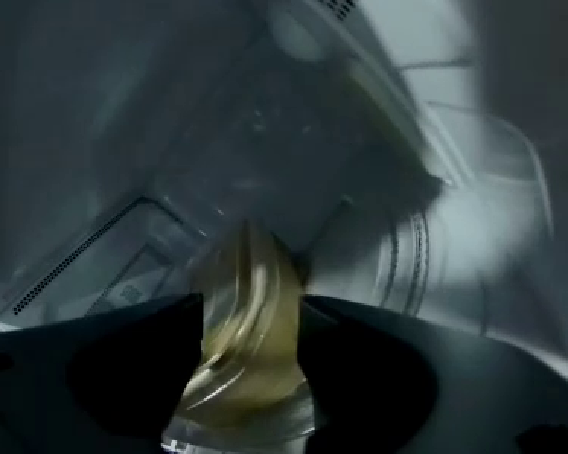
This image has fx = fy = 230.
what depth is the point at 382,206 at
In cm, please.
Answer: approx. 16.7cm
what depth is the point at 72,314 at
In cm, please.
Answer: approx. 17.3cm
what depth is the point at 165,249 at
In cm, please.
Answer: approx. 31.7cm
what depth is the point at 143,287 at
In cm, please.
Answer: approx. 26.5cm
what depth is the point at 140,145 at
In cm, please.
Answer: approx. 20.9cm
